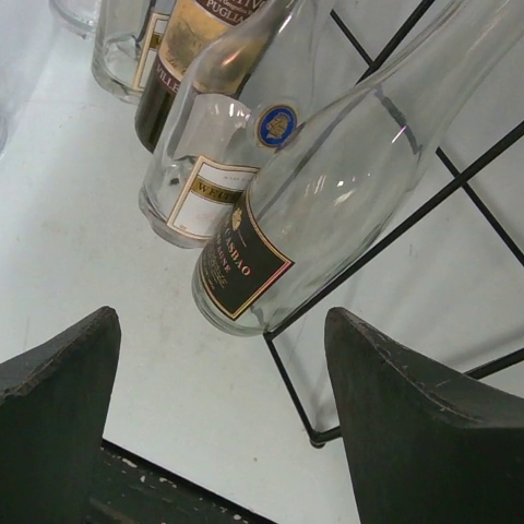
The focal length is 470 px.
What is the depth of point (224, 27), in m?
0.321
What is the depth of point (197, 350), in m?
0.405
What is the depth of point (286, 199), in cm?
26.4
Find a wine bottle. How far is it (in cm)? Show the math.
Pixel: (325, 193)
Opposite edges: (321, 110), (412, 188)
Size in the image = √((412 − 321)² + (188 − 110)²) = 120 px
Physical size ≈ 6.5 cm
Distance from the camera = focal length × physical size ÷ size in the image = 470 × 6.5 ÷ 120 = 25.5 cm
